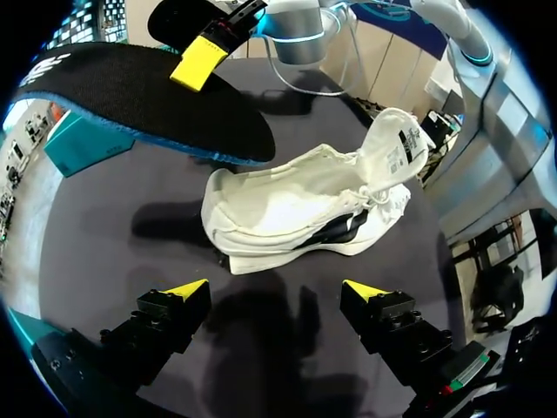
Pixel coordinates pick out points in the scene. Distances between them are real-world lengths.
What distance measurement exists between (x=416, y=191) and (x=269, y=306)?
1.218 ft

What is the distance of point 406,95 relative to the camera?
173.9 centimetres

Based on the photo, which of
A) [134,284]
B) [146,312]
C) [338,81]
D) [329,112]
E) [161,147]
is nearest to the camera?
[146,312]

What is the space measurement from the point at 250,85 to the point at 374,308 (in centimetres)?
60.4

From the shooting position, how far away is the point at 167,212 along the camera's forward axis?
24.2cm

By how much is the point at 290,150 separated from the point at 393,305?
12.11 inches

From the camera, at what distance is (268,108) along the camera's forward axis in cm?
39.6

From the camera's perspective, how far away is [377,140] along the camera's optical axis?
154 millimetres

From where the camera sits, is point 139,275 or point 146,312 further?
point 139,275

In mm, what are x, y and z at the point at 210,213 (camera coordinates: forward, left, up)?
(143, 54, 0)

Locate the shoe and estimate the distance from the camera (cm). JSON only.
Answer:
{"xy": [305, 205], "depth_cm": 23.3}

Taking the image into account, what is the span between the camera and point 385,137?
0.146m

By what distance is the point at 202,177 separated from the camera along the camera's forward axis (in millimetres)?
278

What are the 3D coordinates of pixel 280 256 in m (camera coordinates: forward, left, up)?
(0.203, -0.004, -0.048)

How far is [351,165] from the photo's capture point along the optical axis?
0.617 ft

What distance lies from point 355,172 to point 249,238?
0.143 meters

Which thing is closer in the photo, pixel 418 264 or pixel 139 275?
pixel 139 275

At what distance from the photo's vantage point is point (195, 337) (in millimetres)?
168
